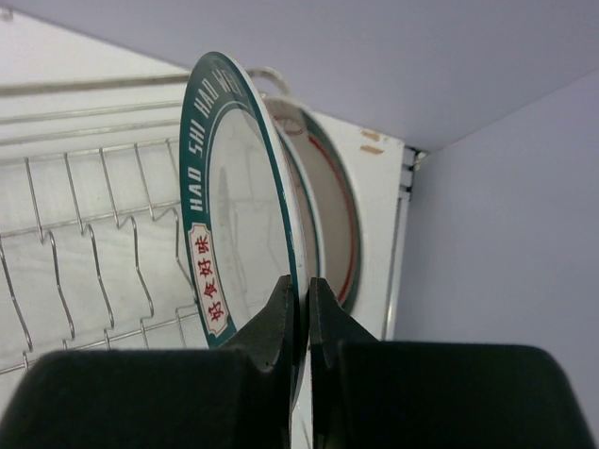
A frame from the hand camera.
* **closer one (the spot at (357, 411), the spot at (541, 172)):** The spot at (357, 411)
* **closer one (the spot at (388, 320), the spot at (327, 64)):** The spot at (327, 64)
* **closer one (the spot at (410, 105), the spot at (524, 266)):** The spot at (524, 266)
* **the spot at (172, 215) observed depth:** 15 in
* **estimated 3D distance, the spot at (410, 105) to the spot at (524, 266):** 8 in
